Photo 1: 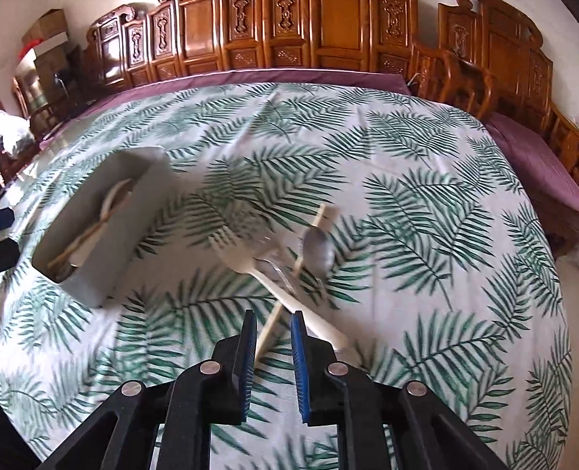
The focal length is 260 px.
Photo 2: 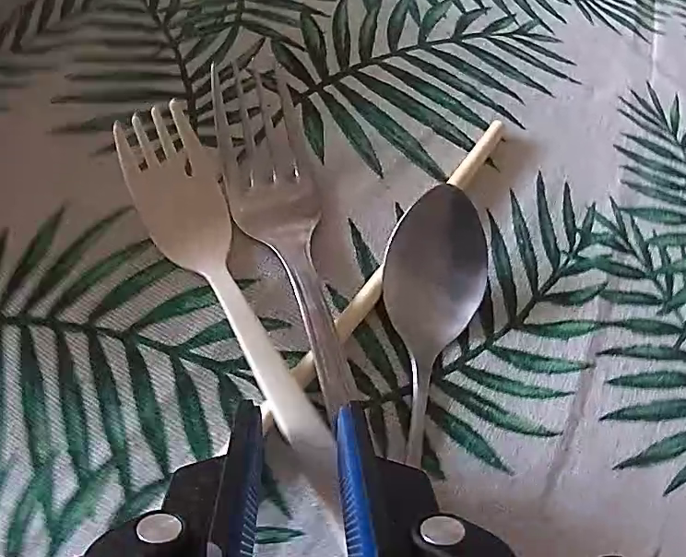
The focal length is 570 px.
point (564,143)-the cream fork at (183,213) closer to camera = the cream fork at (183,213)
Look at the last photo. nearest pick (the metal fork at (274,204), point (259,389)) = point (259,389)
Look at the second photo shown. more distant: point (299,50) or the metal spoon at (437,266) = point (299,50)
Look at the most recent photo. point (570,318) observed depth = 6.4 in
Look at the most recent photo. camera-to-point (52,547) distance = 4.7 in
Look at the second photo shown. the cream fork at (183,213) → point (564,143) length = 5.2 in
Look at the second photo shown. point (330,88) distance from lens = 7.3 in
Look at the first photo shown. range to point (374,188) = 11.5 in
